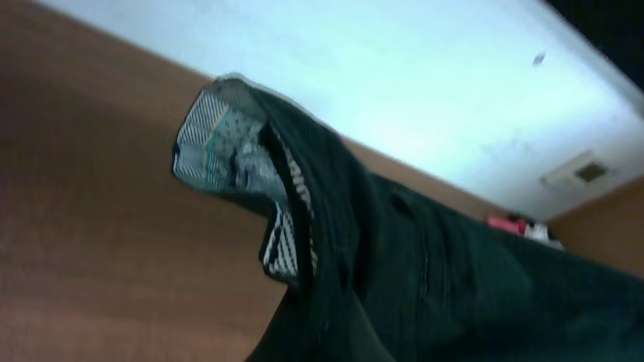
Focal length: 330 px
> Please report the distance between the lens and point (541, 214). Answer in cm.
~100.6 cm.
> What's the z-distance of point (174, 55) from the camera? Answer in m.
~0.551 m.
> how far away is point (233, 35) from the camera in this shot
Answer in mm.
~529 mm.
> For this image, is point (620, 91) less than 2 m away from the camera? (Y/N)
Y.
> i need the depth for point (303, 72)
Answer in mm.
~588 mm.
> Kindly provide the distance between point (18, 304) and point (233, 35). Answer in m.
~0.440 m.
